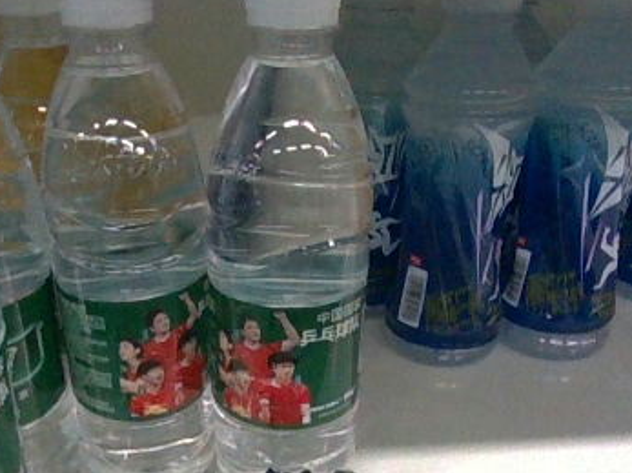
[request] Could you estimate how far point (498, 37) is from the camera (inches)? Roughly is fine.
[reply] around 16 in
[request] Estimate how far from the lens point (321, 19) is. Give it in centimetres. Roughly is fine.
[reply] around 25 cm
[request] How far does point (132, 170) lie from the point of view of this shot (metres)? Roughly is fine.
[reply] around 0.25 m
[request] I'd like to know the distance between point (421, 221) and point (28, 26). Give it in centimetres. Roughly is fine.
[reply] around 23 cm
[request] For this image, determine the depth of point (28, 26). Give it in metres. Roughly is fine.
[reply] around 0.29 m
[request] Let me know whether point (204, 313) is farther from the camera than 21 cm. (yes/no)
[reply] yes
